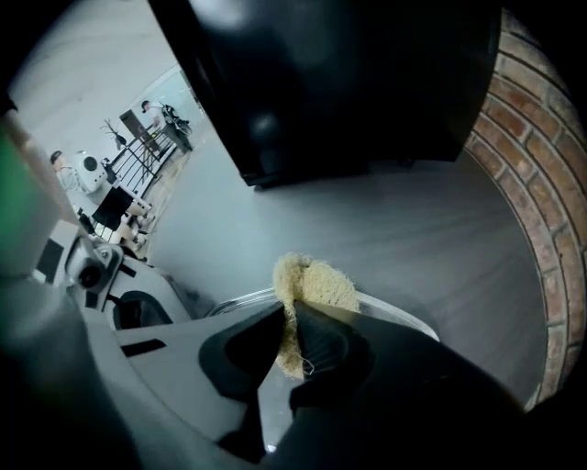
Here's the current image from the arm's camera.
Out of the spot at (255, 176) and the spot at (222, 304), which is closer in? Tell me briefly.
The spot at (222, 304) is the nearer one.
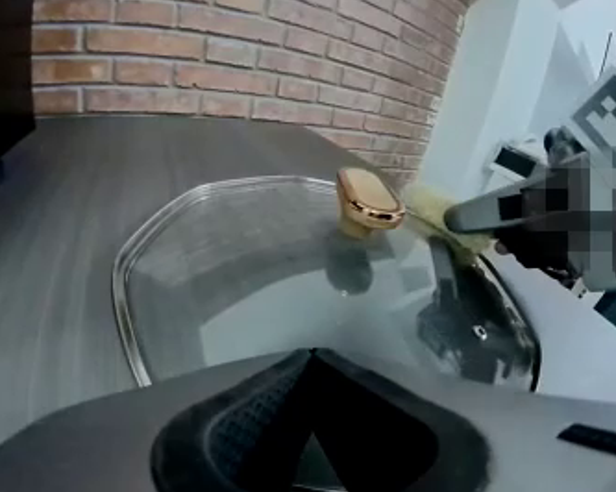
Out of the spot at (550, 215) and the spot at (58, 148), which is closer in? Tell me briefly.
The spot at (550, 215) is the nearer one.
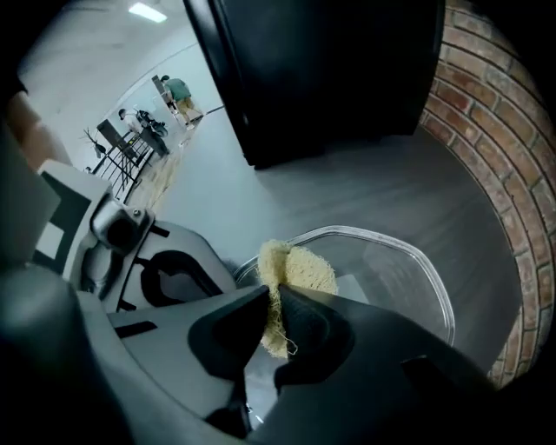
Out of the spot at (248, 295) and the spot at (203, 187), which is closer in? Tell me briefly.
The spot at (248, 295) is the nearer one.
